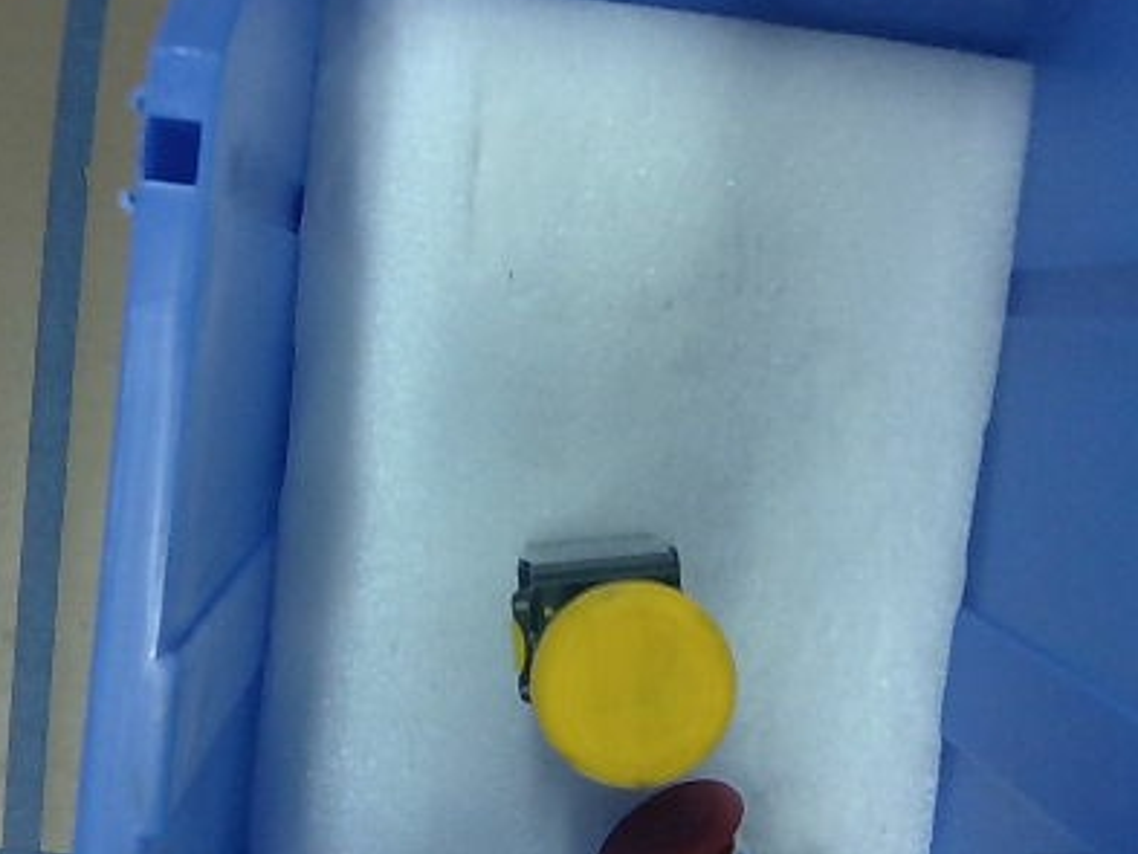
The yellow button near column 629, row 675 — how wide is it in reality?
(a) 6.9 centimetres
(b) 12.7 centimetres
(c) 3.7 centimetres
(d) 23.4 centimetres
(c) 3.7 centimetres

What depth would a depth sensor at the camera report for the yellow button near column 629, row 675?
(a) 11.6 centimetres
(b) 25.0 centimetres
(b) 25.0 centimetres

